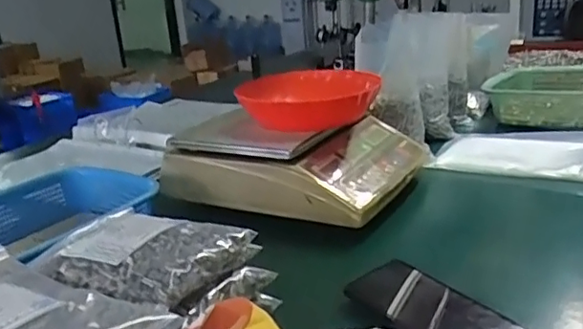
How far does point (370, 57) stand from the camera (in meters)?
0.96

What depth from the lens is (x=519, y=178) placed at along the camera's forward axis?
0.84 metres

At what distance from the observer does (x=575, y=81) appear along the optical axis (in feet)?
3.54

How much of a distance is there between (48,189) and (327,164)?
0.41m

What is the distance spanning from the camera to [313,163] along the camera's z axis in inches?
28.98

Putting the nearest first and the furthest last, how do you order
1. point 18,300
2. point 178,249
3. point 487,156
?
point 18,300, point 178,249, point 487,156

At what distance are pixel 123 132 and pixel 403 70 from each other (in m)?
0.54

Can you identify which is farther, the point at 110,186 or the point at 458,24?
the point at 458,24

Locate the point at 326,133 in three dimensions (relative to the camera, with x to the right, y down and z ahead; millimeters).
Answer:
(46, -41, 757)

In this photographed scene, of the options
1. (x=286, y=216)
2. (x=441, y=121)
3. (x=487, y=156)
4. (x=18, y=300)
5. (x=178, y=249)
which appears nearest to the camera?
(x=18, y=300)

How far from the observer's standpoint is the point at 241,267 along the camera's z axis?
0.55m

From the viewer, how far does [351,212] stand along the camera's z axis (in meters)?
0.69

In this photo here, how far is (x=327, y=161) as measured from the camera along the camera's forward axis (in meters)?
0.76

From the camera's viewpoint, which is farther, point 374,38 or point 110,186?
point 374,38

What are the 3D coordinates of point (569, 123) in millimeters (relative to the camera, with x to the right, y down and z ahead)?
(471, -69, 980)

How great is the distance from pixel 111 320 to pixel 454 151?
67.9 cm

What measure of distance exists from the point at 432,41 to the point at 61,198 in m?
0.67

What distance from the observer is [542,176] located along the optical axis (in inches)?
32.53

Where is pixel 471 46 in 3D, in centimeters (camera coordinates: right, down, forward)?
(38.1, -24.9, 122.2)

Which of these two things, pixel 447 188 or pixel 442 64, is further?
pixel 442 64

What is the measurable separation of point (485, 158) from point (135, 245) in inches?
23.40

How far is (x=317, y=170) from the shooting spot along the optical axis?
2.383ft

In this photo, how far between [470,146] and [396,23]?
0.785ft
